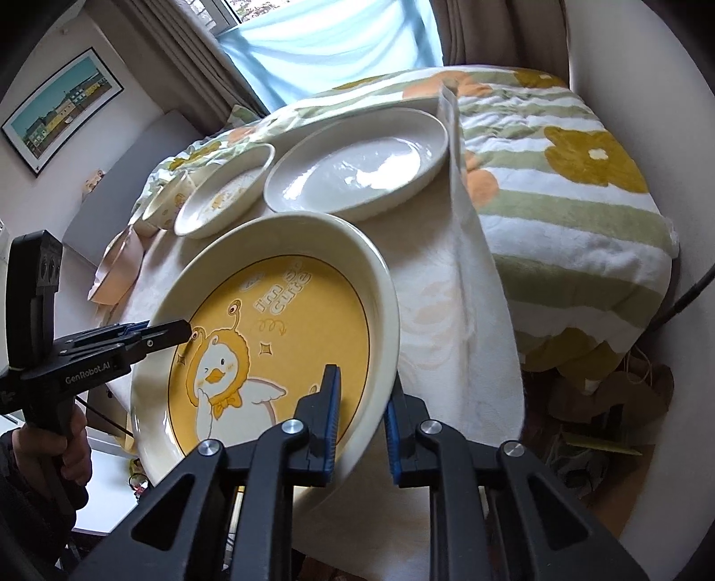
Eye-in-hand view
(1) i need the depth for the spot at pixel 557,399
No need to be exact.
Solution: 49 cm
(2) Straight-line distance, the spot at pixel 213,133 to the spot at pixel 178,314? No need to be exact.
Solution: 177 cm
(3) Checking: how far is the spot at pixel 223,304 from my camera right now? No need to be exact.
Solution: 18 cm
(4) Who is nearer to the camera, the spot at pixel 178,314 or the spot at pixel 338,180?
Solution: the spot at pixel 178,314
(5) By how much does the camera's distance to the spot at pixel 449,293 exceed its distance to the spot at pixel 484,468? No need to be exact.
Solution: 9 cm
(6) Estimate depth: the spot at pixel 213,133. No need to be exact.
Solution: 132 cm
